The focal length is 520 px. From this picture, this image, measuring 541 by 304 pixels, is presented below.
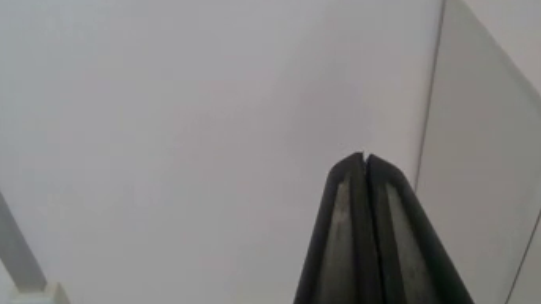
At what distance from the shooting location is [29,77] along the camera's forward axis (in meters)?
0.55

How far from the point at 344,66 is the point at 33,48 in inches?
12.01

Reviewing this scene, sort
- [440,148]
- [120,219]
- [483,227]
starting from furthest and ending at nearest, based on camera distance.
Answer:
[120,219] > [440,148] > [483,227]

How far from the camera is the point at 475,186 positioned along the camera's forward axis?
0.43 metres

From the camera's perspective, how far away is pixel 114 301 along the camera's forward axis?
0.73m

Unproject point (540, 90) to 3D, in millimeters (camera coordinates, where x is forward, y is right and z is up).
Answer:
(314, 170, 39)

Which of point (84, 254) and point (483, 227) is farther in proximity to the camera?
point (84, 254)

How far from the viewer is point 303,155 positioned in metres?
0.60

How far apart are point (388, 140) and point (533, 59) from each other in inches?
9.95

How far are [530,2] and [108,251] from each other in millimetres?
561

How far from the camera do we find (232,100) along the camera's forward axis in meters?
0.56

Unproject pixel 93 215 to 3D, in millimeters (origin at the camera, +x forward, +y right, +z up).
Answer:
(646, -212, -77)

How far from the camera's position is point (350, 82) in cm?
55.5

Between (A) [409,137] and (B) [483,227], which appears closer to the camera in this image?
(B) [483,227]

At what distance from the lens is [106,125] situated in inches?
22.77

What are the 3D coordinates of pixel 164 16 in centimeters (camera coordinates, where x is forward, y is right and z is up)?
(51.6, -9.9, 12.8)

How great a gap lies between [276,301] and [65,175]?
337 millimetres

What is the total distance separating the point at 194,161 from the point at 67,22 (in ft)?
0.62

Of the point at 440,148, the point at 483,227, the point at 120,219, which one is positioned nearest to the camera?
the point at 483,227

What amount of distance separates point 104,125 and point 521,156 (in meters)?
0.42

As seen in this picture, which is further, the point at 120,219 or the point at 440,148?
the point at 120,219

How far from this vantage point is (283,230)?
26.34 inches

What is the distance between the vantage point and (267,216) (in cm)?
65.5
